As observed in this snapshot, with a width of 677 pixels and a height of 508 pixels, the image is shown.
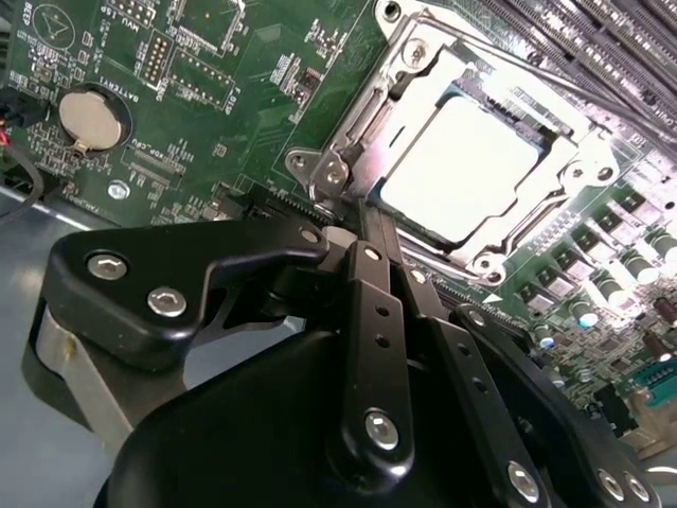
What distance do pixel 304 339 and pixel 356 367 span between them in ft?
0.054

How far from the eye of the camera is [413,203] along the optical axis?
14.9 cm

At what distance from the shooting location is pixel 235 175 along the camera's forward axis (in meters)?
0.154

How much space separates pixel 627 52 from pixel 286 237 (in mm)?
116

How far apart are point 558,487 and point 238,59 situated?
13.9 centimetres

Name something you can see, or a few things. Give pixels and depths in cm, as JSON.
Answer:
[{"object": "coin battery", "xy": [90, 117], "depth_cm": 13.7}, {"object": "cpu", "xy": [465, 175], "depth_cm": 14.2}]

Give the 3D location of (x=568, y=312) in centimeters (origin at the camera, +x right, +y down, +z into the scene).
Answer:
(10.3, 2.6, 18.7)

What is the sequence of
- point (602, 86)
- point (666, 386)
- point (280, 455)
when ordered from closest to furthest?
1. point (280, 455)
2. point (602, 86)
3. point (666, 386)

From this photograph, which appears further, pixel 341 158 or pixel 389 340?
pixel 341 158

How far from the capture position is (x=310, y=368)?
0.257 feet

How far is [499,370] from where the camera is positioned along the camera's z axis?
10.2cm

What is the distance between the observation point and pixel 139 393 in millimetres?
66

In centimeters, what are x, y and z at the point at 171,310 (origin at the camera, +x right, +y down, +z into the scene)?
(-2.8, 0.9, 7.0)

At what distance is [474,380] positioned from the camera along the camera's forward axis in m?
0.084

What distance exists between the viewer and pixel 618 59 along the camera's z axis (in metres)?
0.126

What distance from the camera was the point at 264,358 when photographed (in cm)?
7.6

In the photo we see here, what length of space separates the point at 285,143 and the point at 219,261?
2.83 inches

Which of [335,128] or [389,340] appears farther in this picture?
[335,128]
